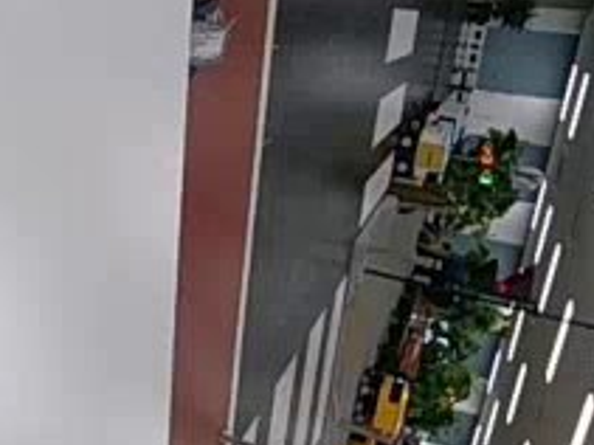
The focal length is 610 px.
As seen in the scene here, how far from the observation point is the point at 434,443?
1070.5 centimetres

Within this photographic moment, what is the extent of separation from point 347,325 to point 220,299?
157.63 inches

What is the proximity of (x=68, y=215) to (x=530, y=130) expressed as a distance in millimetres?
11619

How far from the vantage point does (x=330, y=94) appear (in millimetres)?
4639

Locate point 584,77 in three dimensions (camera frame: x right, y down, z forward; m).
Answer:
(4.668, -2.404, 10.741)

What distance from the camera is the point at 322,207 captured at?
508.1 centimetres

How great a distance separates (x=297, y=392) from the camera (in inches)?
218.54

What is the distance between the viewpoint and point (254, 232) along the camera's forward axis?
3.620 meters

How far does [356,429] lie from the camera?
8.028 metres

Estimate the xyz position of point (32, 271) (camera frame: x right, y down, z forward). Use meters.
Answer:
(-0.188, 0.035, 0.413)

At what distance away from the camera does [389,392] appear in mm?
9383

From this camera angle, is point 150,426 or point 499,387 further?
point 499,387

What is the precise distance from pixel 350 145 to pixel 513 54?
7051 millimetres

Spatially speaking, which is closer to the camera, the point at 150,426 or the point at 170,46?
the point at 170,46

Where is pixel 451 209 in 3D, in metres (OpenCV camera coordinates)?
(2.236, -0.194, 9.424)

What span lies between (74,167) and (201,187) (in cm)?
277.5

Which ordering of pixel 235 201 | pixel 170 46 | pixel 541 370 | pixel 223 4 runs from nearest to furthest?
pixel 170 46 → pixel 223 4 → pixel 235 201 → pixel 541 370

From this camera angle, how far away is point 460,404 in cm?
1070.3

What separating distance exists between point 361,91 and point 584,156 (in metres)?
5.502

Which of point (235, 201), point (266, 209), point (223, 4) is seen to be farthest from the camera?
point (266, 209)

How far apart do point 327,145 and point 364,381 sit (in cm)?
552.6

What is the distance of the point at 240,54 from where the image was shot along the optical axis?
3.028m

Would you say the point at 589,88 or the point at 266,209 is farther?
the point at 589,88
